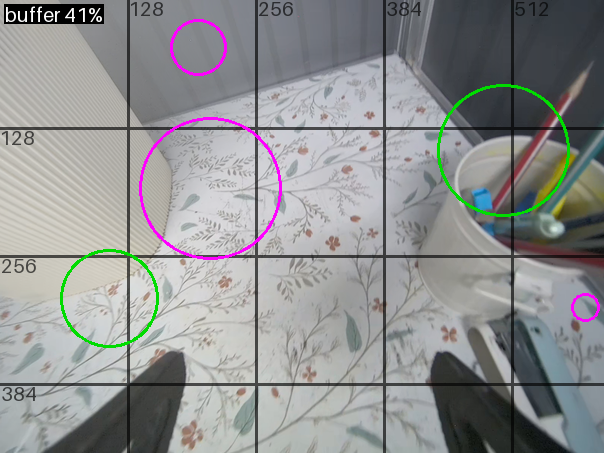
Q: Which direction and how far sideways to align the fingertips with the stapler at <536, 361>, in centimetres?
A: Right 17.1 centimetres
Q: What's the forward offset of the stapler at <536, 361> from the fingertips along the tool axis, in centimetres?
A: 6.1 centimetres
